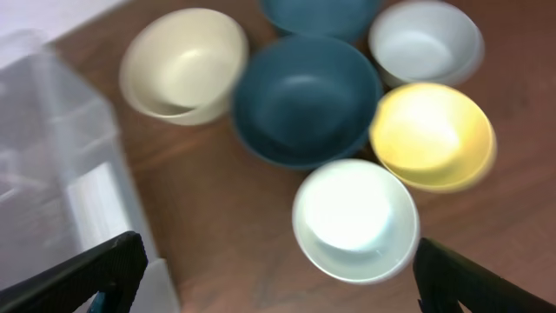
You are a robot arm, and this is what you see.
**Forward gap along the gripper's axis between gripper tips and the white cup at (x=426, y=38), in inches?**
13.4in.

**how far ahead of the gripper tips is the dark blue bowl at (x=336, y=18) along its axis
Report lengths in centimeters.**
39.3cm.

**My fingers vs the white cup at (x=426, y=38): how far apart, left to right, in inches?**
7.9in right.

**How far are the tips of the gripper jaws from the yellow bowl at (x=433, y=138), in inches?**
12.3in.

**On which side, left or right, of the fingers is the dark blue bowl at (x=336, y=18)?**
Right.

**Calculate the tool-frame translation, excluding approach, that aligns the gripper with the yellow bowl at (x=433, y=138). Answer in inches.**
7.4in right, 2.0in down.

